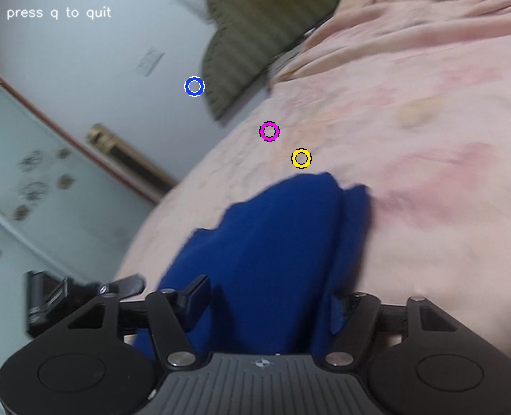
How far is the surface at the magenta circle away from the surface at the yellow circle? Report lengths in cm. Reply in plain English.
approx 17 centimetres
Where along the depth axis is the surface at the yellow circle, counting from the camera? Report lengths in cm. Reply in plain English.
The depth is 25 centimetres.
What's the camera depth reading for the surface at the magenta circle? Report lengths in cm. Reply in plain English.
I'd estimate 41 centimetres.
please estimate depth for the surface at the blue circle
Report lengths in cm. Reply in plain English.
Close to 134 centimetres.
